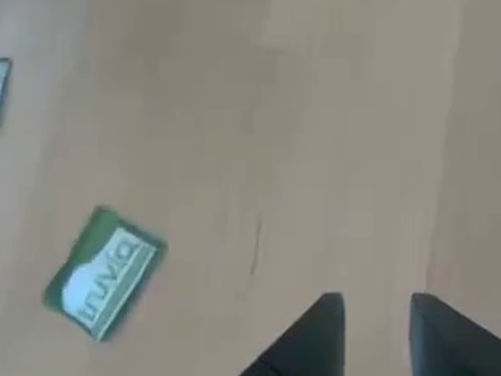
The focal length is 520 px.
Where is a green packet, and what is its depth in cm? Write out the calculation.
Pixel: (118, 253)
Edges: (75, 320), (133, 226)
Size in the image = √((133 - 75)² + (320 - 226)²) = 110 px
Real size ≈ 4.9 cm
Depth = focal length · real size / size in the image = 520 · 4.9 / 110 = 23.2 cm
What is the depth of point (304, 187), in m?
0.230
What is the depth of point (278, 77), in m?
0.243
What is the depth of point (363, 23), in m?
0.242
